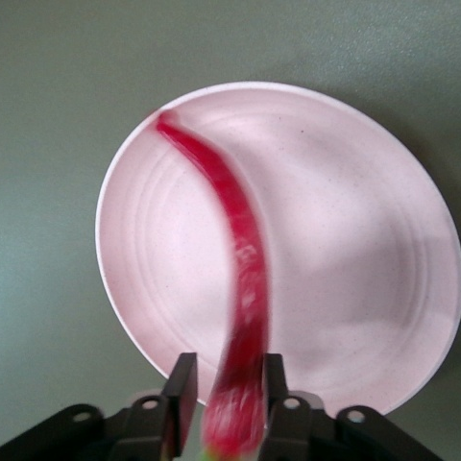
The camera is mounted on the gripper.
- Which direction along each gripper axis, and how far, to get the fingertips on the plate at <359, 232>, in centimeters? No need to be exact.
- Right by 6 cm; up by 6 cm; forward by 2 cm
- I need the offset from my fingertips to the red chili pepper at <233, 417> along my own left/right, up/down and forward/back axes. Measure in centimeters. No need to be exact.
- Right by 0 cm; down by 1 cm; back by 2 cm
